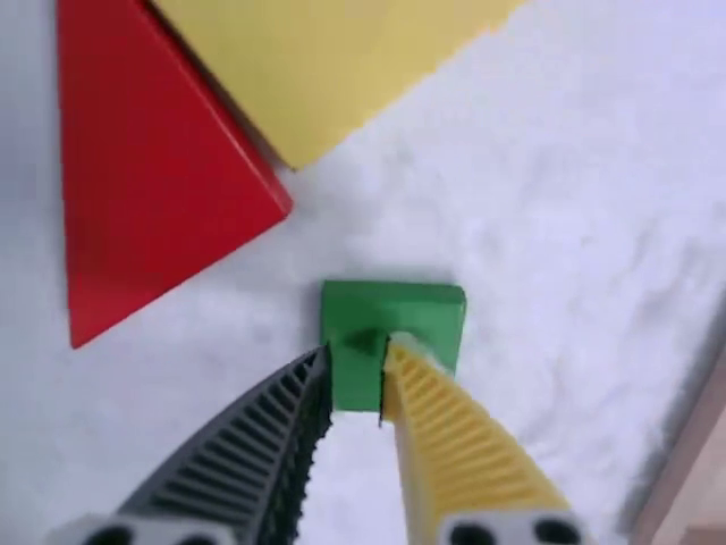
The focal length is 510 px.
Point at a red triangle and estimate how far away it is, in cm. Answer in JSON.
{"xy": [167, 186], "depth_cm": 11.0}
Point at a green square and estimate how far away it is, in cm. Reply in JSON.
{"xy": [361, 312], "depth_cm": 12.5}
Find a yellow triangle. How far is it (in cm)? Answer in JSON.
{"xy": [309, 67], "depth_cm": 9.9}
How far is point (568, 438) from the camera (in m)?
0.155
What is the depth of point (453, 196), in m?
0.120
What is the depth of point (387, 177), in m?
0.118
